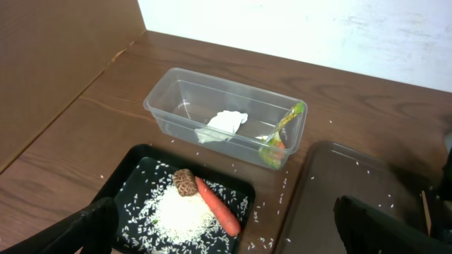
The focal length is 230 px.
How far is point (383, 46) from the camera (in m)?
0.579
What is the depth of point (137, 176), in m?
0.472
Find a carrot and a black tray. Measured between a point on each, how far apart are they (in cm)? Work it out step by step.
Carrot: pixel (227, 219), depth ≈ 39.7 cm
Black tray: pixel (142, 158), depth ≈ 49.4 cm
Offset in the image plane ≈ 20.5 cm
Depth offset = 49.4 − 39.7 = 9.7 cm
Distance = √(offset in the image plane² + depth offset²) = √(20.5² + 9.7²) = 22.7 cm
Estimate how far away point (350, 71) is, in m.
0.662
